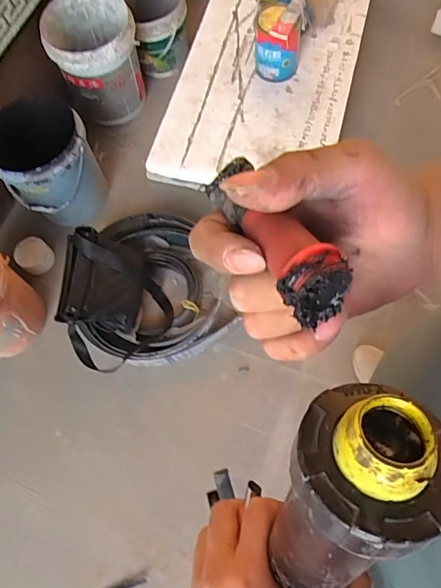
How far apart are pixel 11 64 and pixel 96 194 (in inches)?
17.79

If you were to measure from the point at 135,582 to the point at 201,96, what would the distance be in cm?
147.5

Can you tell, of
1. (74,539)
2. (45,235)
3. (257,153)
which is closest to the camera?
(74,539)

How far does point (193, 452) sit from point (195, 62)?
1.271m

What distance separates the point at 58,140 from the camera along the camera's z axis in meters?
1.307

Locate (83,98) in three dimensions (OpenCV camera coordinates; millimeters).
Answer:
(-487, -693, 1622)

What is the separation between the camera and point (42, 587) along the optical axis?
4.113ft

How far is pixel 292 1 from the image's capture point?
1367 millimetres

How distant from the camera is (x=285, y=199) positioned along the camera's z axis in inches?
7.36

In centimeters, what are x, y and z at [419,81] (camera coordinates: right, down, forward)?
(72.1, -77.1, 165.8)

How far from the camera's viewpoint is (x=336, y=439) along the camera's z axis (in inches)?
7.04

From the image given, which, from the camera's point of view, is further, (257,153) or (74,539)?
(257,153)

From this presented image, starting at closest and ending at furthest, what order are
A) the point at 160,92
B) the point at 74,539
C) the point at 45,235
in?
the point at 74,539 → the point at 45,235 → the point at 160,92

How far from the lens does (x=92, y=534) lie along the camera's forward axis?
1303mm

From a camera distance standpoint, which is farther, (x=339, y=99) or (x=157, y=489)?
(x=339, y=99)

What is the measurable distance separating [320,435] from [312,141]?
1.451m

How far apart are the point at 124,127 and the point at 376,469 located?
1.782 m

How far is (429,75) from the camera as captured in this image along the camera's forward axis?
1660 millimetres

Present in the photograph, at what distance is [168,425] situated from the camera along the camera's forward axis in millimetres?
1389

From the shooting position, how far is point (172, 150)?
149.1cm

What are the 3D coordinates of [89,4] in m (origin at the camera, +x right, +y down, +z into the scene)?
(-0.440, -0.975, 1.533)

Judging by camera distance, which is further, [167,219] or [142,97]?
[142,97]

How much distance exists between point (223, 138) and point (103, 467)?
42.85 inches
